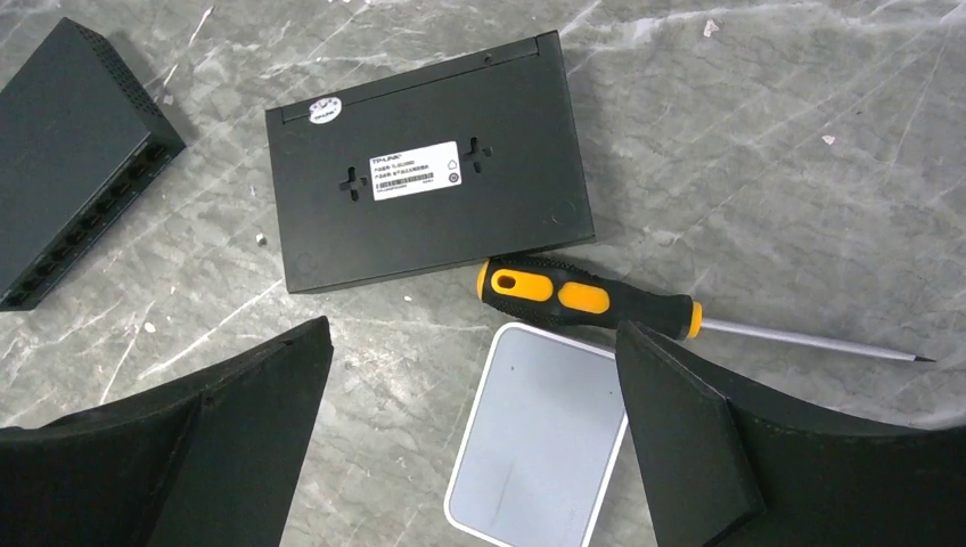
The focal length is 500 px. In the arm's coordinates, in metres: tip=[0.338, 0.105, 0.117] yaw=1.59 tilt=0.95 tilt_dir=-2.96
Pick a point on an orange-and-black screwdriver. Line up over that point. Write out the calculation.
Orange-and-black screwdriver: pixel (534, 287)
Spot straight below the gripper: (520, 321)
Error right in the image ≈ 0.008 m
Error up in the image ≈ 0.015 m
Image right, in the arm's axes = (cos(yaw), sin(yaw)) = (cos(1.59), sin(1.59)) = (-0.019, 1.000)
Image up, in the arm's axes = (-sin(yaw), cos(yaw)) = (-1.000, -0.019)
Move = error right × image right + error up × image up = 0.008 × (-0.019, 1.000) + 0.015 × (-1.000, -0.019) = (-0.015, 0.008) m
Goal = tip + move = (0.338, 0.105) + (-0.015, 0.008) = (0.323, 0.113) m
Length of the move = √((-0.015)² + 0.008²) = 0.017 m
Lined up to begin with (within 0.02 m)? 0.017 < 0.02, so yes
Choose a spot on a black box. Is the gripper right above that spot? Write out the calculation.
Black box: pixel (427, 170)
Spot straight below the gripper: (520, 321)
Error right in the image ≈ -0.045 m
Error up in the image ≈ 0.073 m
Image right, in the arm's axes = (cos(yaw), sin(yaw)) = (cos(1.59), sin(1.59)) = (-0.019, 1.000)
Image up, in the arm's axes = (-sin(yaw), cos(yaw)) = (-1.000, -0.019)
Move = error right × image right + error up × image up = -0.045 × (-0.019, 1.000) + 0.073 × (-1.000, -0.019) = (-0.072, -0.046) m
Goal = tip + move = (0.338, 0.105) + (-0.072, -0.046) = (0.266, 0.059) m
Length of the move = √((-0.072)² + (-0.046)²) = 0.085 m
Lined up (within 0.02 m)? 0.085 ≥ 0.02, so no
